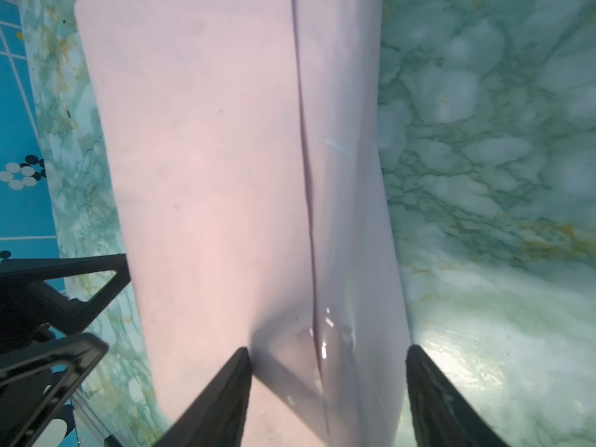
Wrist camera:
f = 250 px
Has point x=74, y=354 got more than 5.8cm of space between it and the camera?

Yes.

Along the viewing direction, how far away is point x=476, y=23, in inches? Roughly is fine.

4

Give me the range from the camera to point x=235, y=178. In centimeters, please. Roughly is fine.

9

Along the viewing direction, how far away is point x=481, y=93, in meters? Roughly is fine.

0.10

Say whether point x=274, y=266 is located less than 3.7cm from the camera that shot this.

No.

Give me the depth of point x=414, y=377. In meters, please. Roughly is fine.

0.08

